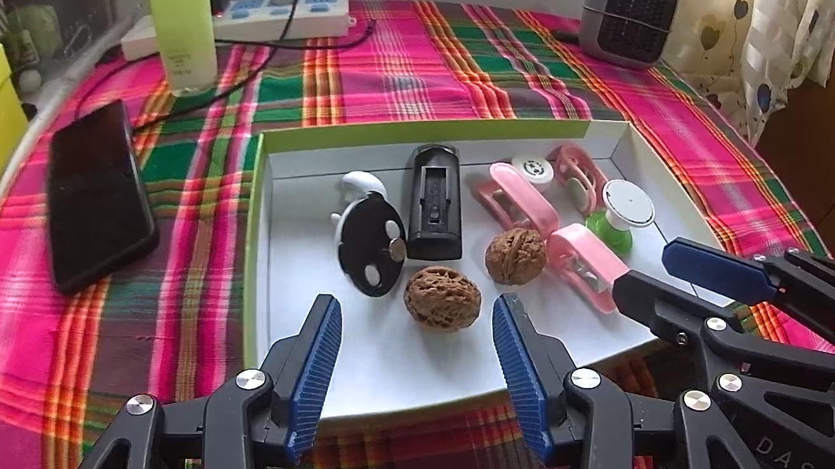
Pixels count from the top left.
<question>Which side of the photo, bottom or top, should a crop start from so that the power strip disappears before the brown wrinkled walnut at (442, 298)?</question>
<answer>Top.</answer>
<question>Which side of the phone, right or left from the camera's view, is nearer to the brown wrinkled walnut for a hand to reach in?</question>
<answer>Right.</answer>
<question>To bring the power strip into the middle of the view after focusing on the phone, should I tell the operator to pan right or left?</question>
<answer>Right.</answer>
<question>In a depth map coloured red for near and blue for far, would the power strip be redder than the brown wrinkled walnut?</question>
<answer>No.</answer>
<question>Towing the brown wrinkled walnut and the power strip away from the lens together, is the brown wrinkled walnut the trailing one?</question>
<answer>Yes.</answer>
